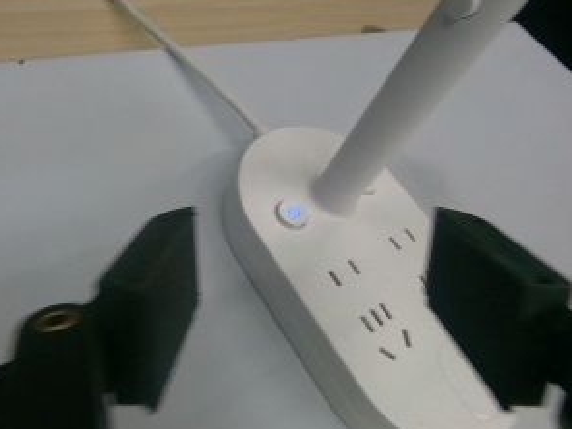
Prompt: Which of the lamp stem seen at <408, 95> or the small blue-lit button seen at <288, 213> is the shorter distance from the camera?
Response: The lamp stem

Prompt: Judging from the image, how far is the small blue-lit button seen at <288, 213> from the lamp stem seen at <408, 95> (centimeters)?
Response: 7.5 cm

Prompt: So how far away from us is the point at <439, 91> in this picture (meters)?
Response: 0.151 m

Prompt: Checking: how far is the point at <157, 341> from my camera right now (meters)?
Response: 0.072 m

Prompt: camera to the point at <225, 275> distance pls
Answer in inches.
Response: 8.0 in

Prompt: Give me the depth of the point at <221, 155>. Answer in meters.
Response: 0.245 m

